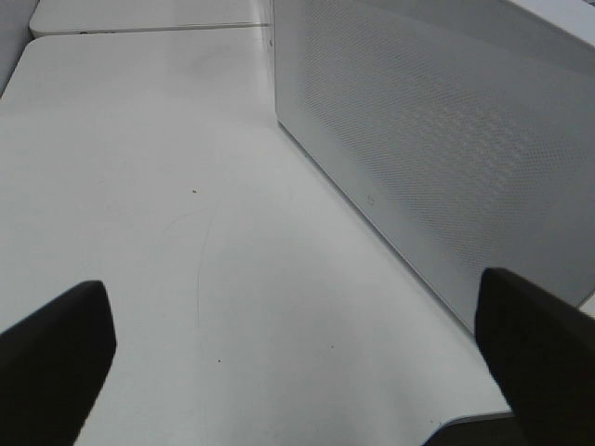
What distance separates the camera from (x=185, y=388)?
1.139 feet

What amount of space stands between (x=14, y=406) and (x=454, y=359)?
34.3 cm

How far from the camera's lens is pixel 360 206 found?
0.45 metres

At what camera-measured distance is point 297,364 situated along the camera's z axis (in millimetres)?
360

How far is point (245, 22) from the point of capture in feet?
2.32

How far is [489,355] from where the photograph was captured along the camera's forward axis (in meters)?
0.12

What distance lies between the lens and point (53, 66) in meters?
0.63

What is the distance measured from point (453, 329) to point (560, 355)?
31.1cm

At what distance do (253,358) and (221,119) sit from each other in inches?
11.84

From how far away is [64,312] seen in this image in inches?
3.90

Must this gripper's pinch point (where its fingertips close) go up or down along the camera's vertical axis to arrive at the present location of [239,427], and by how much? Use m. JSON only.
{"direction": "down", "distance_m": 0.129}

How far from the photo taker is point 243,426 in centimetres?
33.1

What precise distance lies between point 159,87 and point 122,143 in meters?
0.11

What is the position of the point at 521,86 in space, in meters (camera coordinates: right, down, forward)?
(0.118, -0.061, 0.243)

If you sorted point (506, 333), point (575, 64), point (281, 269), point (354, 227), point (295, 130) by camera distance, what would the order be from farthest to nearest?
1. point (295, 130)
2. point (354, 227)
3. point (281, 269)
4. point (575, 64)
5. point (506, 333)

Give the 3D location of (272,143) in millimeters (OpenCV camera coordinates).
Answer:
(-26, -68, 529)

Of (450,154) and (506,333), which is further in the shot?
(450,154)

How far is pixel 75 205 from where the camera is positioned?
0.47 m

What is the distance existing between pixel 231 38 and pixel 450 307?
49.2 centimetres

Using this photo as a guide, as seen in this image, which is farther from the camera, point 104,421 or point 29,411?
point 104,421

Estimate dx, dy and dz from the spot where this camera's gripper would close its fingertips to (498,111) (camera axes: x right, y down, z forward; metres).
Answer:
(0.115, -0.084, 0.141)

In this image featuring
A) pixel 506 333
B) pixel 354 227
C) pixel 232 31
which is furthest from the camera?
pixel 232 31

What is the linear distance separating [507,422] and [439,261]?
0.407 ft

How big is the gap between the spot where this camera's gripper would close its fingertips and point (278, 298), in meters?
0.28

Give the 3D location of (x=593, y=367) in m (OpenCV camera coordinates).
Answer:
(0.051, 0.028, 0.080)

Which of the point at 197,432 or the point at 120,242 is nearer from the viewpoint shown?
the point at 197,432

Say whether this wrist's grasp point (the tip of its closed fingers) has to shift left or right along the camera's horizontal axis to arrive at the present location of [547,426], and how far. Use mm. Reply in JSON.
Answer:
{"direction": "right", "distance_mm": 51}
